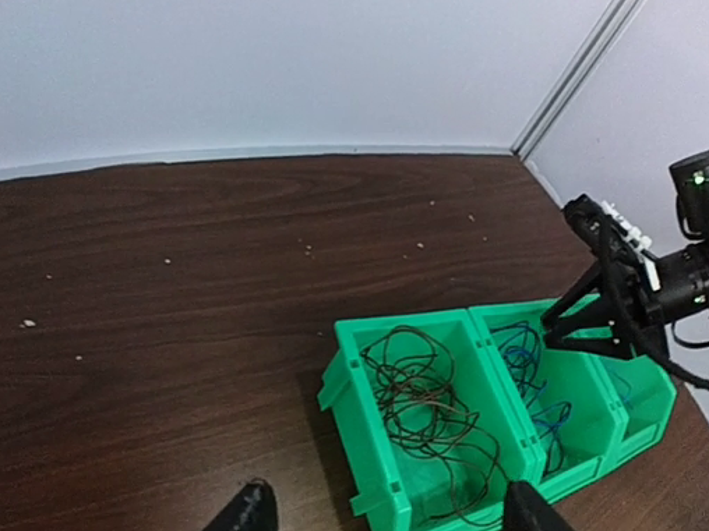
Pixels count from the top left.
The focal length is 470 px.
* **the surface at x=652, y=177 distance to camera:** 24.8 inches
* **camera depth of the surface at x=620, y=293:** 12.9 inches
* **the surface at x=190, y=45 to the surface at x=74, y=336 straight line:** 11.6 inches
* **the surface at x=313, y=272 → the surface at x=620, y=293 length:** 11.1 inches
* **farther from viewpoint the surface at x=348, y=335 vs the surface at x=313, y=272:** The surface at x=313, y=272
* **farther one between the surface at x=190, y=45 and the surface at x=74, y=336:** The surface at x=190, y=45
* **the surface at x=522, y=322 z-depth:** 16.5 inches
